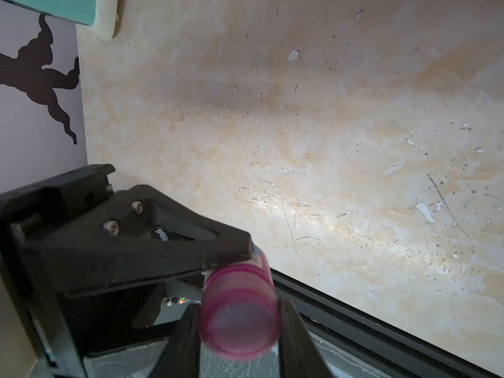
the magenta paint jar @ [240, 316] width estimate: 3.1 centimeters
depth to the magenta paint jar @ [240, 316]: 8.7 centimeters
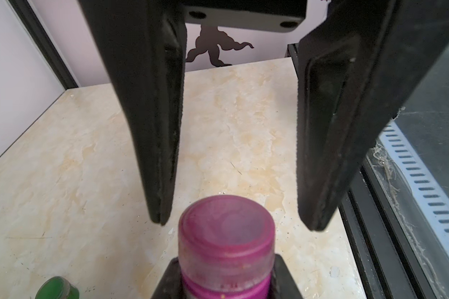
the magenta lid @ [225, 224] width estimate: 3.1 centimeters
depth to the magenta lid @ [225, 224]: 8.1 centimeters
